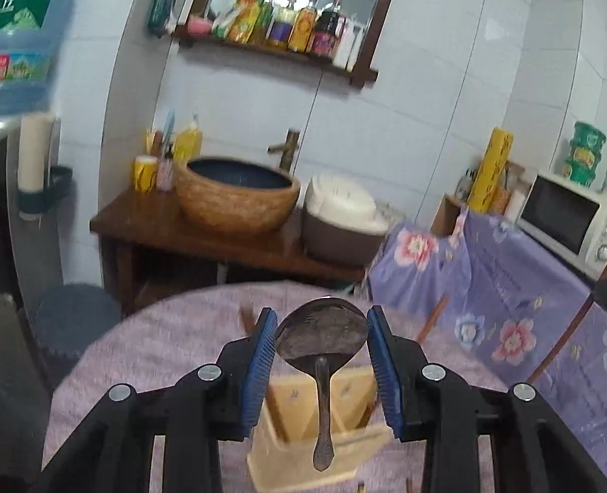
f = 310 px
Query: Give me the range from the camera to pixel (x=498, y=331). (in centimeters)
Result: 81.5 centimeters
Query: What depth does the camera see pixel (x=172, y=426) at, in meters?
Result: 0.058 meters
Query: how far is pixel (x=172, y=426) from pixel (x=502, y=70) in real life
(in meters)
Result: 1.621 meters
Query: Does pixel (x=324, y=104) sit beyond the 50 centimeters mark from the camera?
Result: Yes
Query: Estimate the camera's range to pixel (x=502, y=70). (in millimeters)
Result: 1045 millimeters
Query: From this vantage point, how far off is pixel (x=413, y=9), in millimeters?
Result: 911 millimeters
